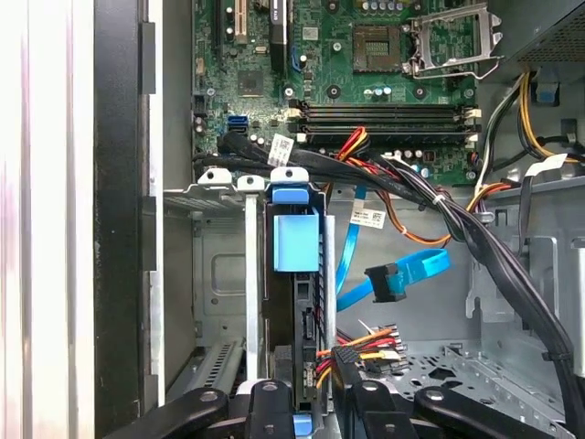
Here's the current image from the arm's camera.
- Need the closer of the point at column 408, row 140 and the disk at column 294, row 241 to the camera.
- The disk at column 294, row 241.
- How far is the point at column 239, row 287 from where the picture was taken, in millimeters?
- About 318 millimeters.
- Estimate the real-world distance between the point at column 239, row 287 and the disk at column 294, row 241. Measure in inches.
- About 6.5 inches.
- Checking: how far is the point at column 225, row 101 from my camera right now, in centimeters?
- About 30.6 centimeters.
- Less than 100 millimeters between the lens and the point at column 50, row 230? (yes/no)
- No.
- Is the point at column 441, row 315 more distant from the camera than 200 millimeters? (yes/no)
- Yes.
